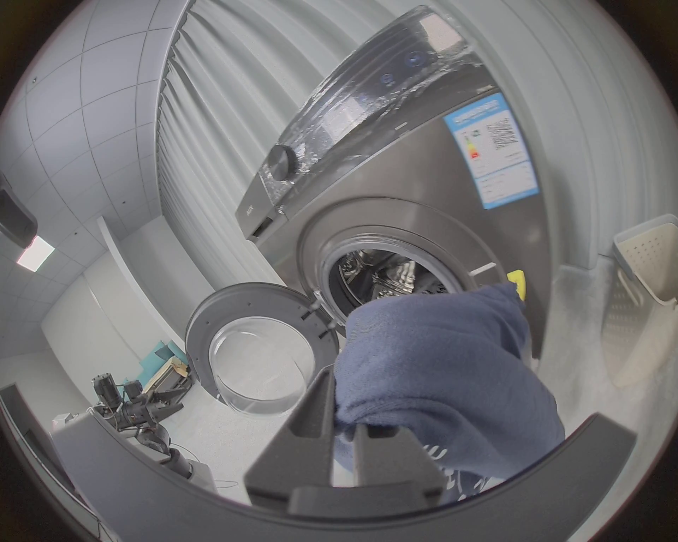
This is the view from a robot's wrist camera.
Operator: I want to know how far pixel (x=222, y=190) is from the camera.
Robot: About 1.277 m
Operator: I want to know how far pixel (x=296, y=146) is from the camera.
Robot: About 0.243 m
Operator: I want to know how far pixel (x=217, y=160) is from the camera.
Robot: About 1.100 m
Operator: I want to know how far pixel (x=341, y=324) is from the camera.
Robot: About 0.525 m
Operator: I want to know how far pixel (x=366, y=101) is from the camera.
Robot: About 0.158 m
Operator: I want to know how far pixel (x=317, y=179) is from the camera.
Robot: About 0.262 m
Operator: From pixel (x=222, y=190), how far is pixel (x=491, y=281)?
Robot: About 1.718 m
